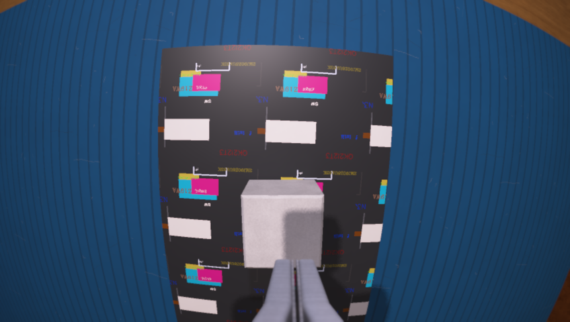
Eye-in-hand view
how far forward along the gripper's pointing direction is the cube at 281,222 relative to the finger tips
Answer:
0.06 m
how far forward along the gripper's pointing direction is the surface at 379,235 relative to the finger tips
Answer:
0.11 m
how far forward along the gripper's pointing direction is the book at 270,137 relative to the finger tips
Answer:
0.10 m
how far forward along the gripper's pointing direction is the surface at 403,302 relative to the finger tips
Answer:
0.14 m
how far forward along the gripper's pointing direction is the surface at 260,39 relative to the finger tips
Answer:
0.14 m
sideways and vertical correction to aim the gripper at the surface at 260,39?
Answer:
0.02 m left; 0.13 m up
With depth held fixed, what translation aligns the gripper with the book at 270,137?
Answer:
0.01 m left; 0.05 m up
State whether the surface at 403,302 appears left or right of the gripper.
Answer:
Right
